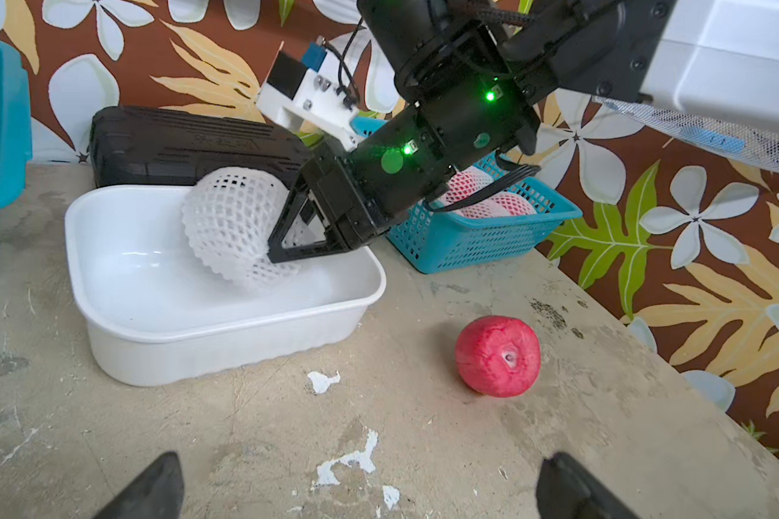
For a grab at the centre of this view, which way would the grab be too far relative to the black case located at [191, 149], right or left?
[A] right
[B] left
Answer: [A]
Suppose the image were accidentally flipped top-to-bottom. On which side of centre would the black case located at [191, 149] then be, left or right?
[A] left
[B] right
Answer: [A]
